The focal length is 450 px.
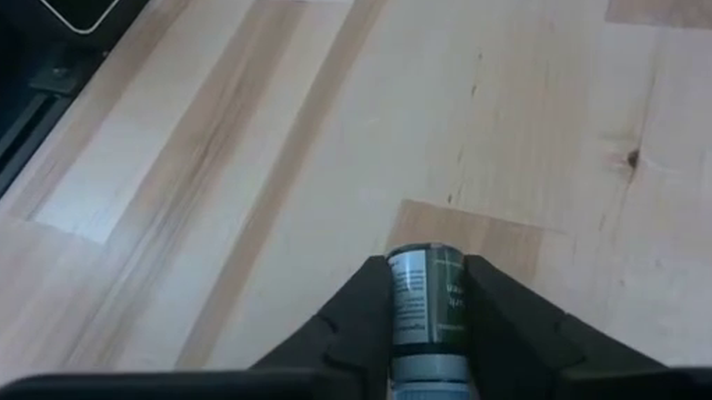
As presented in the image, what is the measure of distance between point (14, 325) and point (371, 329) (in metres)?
0.12

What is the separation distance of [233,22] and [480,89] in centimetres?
10.0

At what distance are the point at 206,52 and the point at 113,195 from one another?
0.203 feet

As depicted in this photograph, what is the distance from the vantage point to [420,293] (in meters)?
0.09

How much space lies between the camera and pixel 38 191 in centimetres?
16.0

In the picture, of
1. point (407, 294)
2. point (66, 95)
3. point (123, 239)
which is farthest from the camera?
point (66, 95)

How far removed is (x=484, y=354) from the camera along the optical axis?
8.5cm

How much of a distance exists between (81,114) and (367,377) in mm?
160

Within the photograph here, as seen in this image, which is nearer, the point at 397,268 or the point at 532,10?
the point at 397,268

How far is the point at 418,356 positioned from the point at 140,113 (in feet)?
0.44

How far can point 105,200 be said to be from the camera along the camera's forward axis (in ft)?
0.49

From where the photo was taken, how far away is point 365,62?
150 mm

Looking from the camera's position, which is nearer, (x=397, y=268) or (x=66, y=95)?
(x=397, y=268)

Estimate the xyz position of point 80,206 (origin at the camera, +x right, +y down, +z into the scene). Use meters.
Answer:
(-0.089, 0.002, 0.152)

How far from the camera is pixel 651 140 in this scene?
11.3 centimetres

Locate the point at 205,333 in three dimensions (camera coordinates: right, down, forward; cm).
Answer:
(-3.9, 3.5, 12.1)

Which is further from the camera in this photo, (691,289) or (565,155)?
(565,155)

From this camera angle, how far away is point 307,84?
15.2 cm

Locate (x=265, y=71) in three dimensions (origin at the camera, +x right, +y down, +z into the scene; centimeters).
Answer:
(-3.1, -4.4, 15.9)

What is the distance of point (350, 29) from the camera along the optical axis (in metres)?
0.16

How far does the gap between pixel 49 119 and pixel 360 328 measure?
0.540 ft

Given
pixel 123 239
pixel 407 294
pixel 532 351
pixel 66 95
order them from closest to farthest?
pixel 532 351 → pixel 407 294 → pixel 123 239 → pixel 66 95

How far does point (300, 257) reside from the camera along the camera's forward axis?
0.12m
